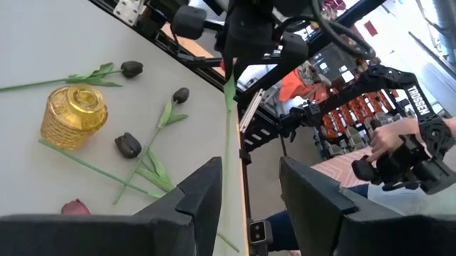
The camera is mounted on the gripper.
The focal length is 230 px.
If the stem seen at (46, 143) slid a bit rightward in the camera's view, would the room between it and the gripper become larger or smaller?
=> smaller
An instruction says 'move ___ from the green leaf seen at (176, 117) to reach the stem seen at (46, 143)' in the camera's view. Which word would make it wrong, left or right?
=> right
